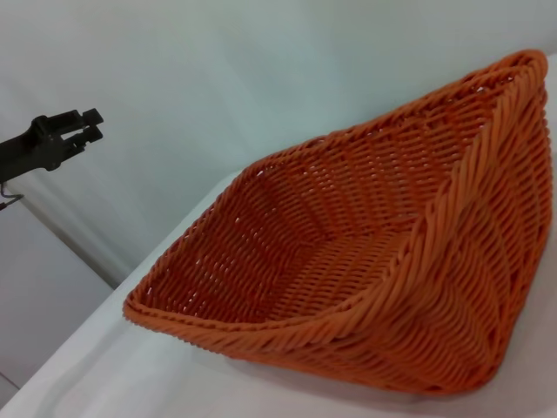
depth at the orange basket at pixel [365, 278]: 0.373 meters.
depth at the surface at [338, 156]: 0.414 meters.
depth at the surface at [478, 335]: 0.238 meters.
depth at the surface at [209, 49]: 0.797 meters.
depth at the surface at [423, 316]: 0.215 meters.
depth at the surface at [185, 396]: 0.431 meters.
